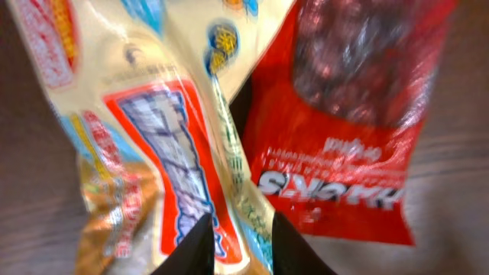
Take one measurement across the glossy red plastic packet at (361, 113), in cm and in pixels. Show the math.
Physical size ≈ 9.3 cm
Opposite edges: (252, 94), (421, 124)
Size in pixels = √((421 − 252)² + (124 − 94)²) = 172 px
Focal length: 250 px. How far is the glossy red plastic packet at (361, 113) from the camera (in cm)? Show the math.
Distance = focal length × physical size ÷ size in pixels = 250 × 9.3 ÷ 172 = 13.5 cm
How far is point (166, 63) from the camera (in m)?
0.09
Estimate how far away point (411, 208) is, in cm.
17.4
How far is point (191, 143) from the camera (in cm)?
9.7
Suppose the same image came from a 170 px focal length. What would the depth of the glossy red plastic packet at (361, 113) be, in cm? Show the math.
Distance = focal length × physical size ÷ size in pixels = 170 × 9.3 ÷ 172 = 9.2 cm
